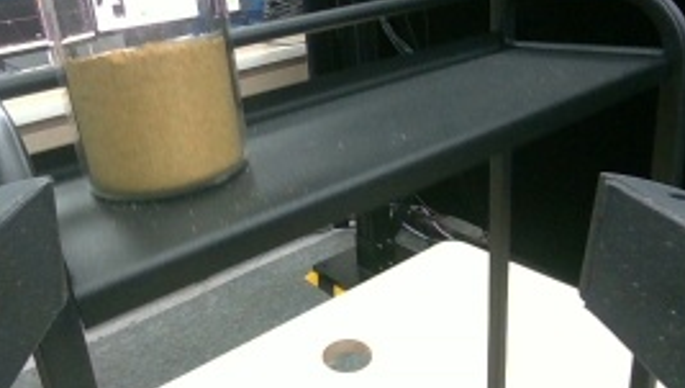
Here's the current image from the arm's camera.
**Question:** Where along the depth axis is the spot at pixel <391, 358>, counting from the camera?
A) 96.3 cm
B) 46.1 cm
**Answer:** B)

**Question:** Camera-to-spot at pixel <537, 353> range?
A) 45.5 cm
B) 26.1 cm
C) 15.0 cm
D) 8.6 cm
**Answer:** A)

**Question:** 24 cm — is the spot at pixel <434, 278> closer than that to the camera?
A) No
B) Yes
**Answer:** A)

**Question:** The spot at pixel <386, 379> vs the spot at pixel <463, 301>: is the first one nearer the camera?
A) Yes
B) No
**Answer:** A)

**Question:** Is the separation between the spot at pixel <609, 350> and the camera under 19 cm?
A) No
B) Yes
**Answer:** A)

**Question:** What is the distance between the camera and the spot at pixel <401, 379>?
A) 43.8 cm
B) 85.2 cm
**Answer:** A)

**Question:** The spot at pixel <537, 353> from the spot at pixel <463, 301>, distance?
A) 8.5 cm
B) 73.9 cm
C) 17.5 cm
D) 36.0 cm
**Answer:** A)

